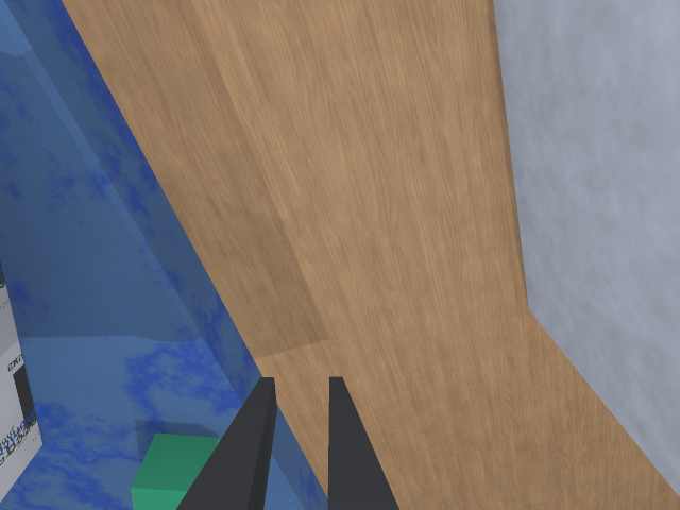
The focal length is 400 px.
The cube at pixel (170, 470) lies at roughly 5.7 inches from the camera.
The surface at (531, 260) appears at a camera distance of 32.1 inches.
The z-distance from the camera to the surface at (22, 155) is 4.3 inches.
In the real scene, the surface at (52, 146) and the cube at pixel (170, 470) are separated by 4.6 inches, point to point.
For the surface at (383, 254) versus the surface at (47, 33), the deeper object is the surface at (383, 254).
